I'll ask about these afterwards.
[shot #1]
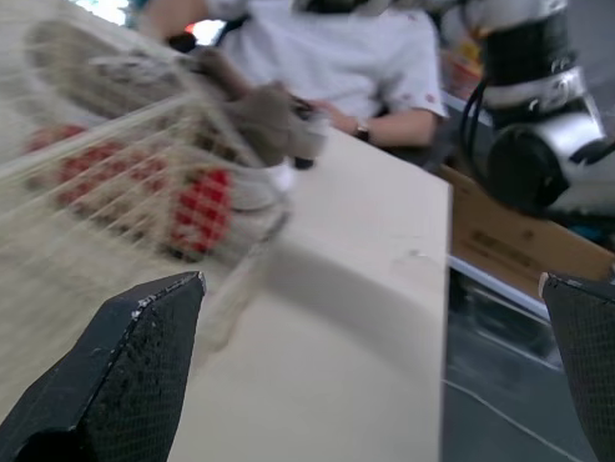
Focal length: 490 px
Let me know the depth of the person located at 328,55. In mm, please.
approximately 1022 mm

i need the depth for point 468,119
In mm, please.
approximately 401 mm

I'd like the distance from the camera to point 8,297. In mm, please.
approximately 284 mm

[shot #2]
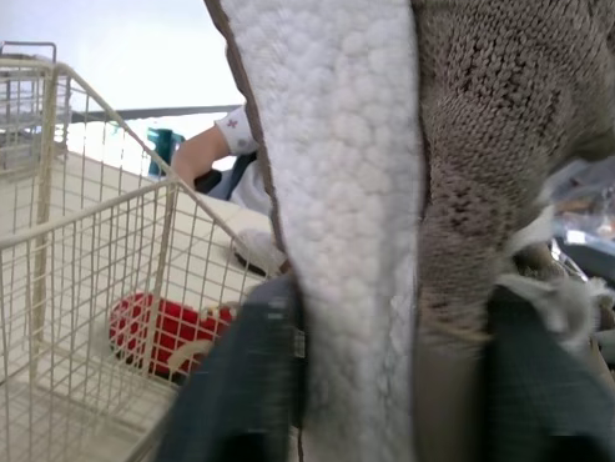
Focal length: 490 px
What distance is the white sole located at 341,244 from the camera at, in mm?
approximately 75 mm

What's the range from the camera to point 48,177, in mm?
approximately 293 mm

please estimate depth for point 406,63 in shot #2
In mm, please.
approximately 71 mm

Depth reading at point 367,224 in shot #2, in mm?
approximately 72 mm

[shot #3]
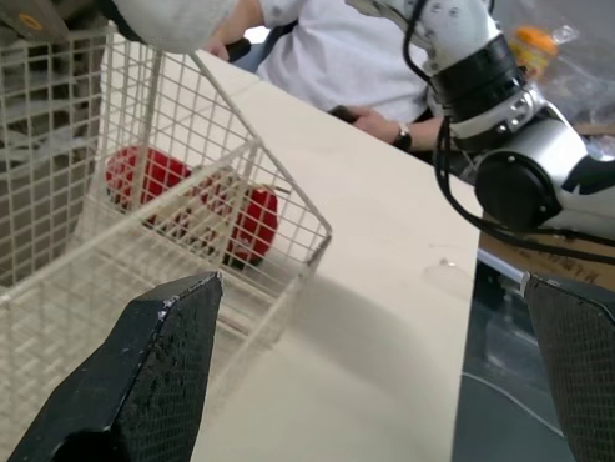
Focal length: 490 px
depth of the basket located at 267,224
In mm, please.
approximately 413 mm

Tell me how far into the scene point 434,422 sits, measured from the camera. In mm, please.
approximately 362 mm

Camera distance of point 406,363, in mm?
approximately 402 mm

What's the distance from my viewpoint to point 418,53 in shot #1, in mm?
approximately 1062 mm

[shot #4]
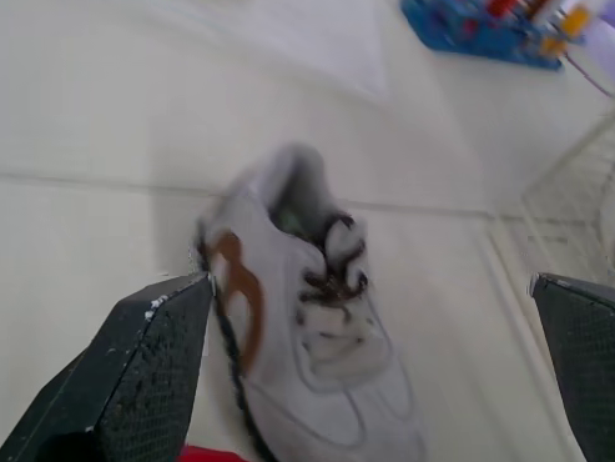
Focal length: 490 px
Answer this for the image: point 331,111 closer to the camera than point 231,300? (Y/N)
N

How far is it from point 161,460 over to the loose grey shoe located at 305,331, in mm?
approximately 129 mm

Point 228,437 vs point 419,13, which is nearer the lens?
point 228,437

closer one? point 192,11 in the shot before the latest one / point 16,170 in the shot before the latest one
point 192,11 in the shot before the latest one

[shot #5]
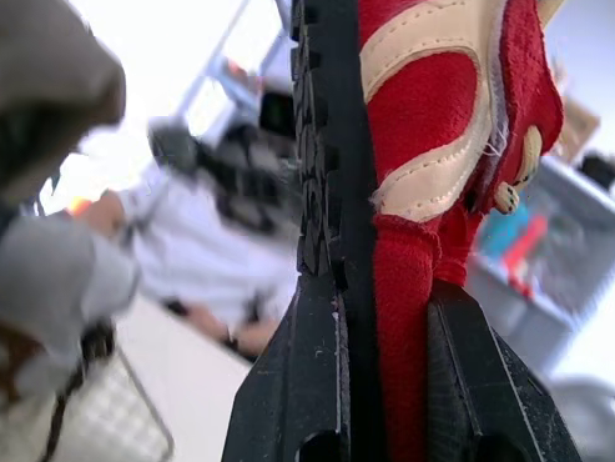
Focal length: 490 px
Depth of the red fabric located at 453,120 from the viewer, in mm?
approximately 90 mm

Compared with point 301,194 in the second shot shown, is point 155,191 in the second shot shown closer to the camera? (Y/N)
N

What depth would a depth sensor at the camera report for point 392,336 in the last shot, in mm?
approximately 76 mm

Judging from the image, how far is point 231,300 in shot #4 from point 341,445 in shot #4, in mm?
approximately 77 mm

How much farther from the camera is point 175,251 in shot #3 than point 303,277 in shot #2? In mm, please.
329 mm

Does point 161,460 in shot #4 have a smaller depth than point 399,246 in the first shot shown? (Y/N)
Y

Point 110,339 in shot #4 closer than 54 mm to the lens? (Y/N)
N

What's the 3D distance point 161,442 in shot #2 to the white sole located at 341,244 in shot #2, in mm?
approximately 37 mm

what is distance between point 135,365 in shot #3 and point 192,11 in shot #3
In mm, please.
approximately 157 mm

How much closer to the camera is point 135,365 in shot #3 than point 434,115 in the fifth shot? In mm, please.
27 mm

